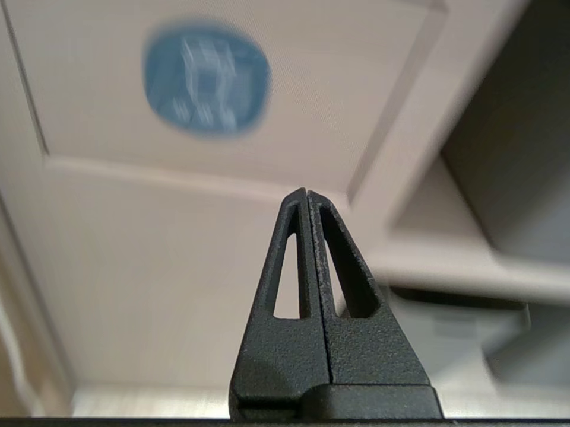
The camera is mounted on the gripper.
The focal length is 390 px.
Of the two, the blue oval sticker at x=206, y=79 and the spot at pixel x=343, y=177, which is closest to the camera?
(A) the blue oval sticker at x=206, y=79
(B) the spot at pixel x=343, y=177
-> (A) the blue oval sticker at x=206, y=79
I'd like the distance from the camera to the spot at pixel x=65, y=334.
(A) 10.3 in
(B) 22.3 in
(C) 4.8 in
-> (B) 22.3 in
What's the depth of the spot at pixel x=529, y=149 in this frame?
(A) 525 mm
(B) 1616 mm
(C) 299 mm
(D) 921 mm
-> (A) 525 mm
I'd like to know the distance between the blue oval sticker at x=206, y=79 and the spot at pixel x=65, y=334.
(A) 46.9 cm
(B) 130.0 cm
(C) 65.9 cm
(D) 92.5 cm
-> (A) 46.9 cm
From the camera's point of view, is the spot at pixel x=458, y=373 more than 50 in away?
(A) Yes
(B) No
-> (B) No
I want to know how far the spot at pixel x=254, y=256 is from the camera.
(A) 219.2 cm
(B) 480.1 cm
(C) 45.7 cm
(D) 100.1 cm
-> (C) 45.7 cm
